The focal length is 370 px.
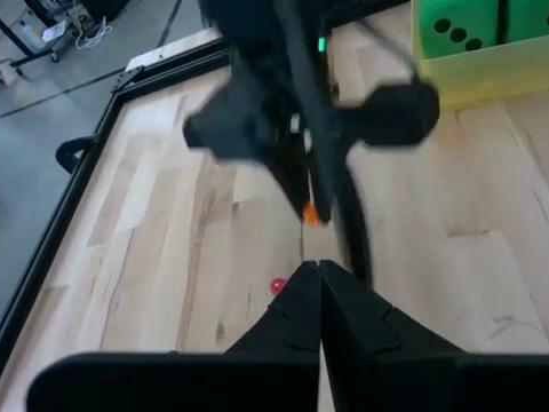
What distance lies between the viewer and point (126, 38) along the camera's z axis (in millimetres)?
3792

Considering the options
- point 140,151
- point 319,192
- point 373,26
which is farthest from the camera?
point 140,151

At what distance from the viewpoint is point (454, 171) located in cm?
35.4

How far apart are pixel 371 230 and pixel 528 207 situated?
13.3 centimetres

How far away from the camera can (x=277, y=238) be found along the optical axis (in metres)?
0.389

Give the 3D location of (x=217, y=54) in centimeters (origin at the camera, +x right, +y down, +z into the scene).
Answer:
(-10.2, -27.4, 67.2)

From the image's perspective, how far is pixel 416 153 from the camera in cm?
38.4

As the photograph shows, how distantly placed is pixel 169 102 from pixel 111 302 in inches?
14.77

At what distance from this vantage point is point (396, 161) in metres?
0.388

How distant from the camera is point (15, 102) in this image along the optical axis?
390.2cm

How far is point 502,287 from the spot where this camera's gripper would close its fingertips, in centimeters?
23.6

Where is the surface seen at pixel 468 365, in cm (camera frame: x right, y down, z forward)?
(1.9, 1.6, 3.5)

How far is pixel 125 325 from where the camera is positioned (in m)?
0.397

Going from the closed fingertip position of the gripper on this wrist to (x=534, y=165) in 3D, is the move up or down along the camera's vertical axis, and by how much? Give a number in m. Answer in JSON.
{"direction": "up", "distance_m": 0.057}

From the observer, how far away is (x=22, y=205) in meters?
2.581

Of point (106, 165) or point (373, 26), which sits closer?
point (373, 26)

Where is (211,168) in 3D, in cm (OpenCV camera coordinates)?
(-8.5, -5.0, 50.2)

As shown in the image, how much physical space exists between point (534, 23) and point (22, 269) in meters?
2.510

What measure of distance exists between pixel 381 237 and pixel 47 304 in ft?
1.349

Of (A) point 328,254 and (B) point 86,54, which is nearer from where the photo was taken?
(A) point 328,254

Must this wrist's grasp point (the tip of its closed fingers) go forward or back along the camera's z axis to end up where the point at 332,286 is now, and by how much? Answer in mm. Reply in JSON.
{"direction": "back", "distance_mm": 24}

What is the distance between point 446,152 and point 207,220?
27.4 cm

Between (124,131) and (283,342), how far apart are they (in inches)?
26.61

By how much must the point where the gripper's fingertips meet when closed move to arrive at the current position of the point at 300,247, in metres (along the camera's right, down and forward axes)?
(0.013, 0.022, 0.262)

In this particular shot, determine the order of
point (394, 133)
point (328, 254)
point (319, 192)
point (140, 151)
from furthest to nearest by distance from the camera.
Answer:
point (140, 151) > point (328, 254) > point (319, 192) > point (394, 133)

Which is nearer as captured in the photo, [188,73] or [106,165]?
[106,165]

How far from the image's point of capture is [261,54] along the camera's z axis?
0.232 m
